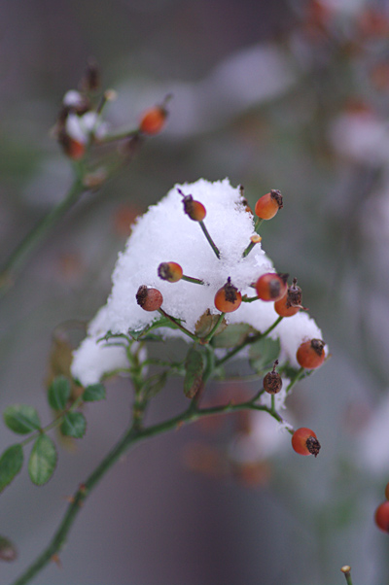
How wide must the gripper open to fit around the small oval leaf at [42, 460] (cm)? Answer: about 0.9 centimeters
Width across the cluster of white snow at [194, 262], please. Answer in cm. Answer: about 7.0 centimeters
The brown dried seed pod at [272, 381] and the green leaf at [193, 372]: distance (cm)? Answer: about 2.6 centimeters
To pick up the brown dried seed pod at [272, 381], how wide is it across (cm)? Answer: about 0.6 centimeters
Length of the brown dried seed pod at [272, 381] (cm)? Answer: about 1.1 centimeters
